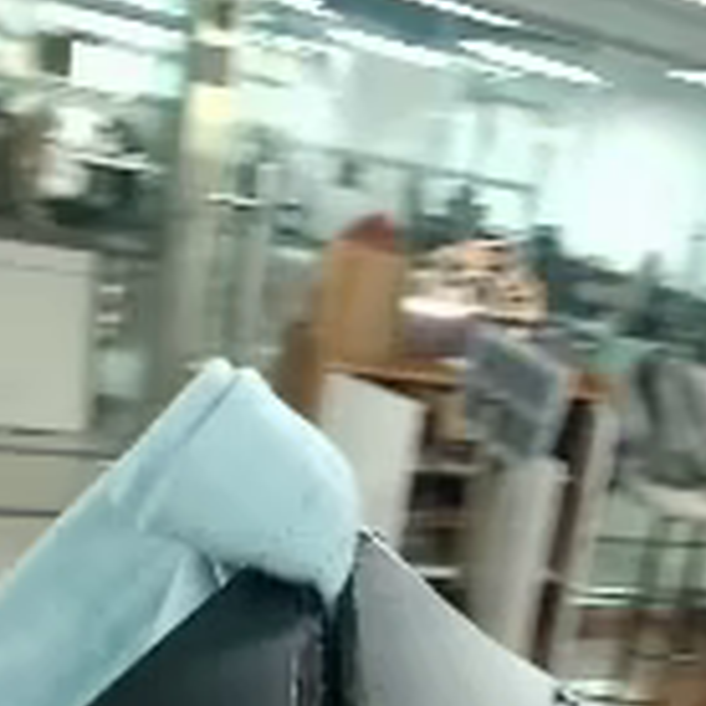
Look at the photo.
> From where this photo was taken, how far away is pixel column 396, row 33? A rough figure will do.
It's about 275 cm away.
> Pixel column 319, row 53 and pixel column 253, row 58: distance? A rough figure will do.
15 cm
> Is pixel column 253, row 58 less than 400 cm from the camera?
Yes
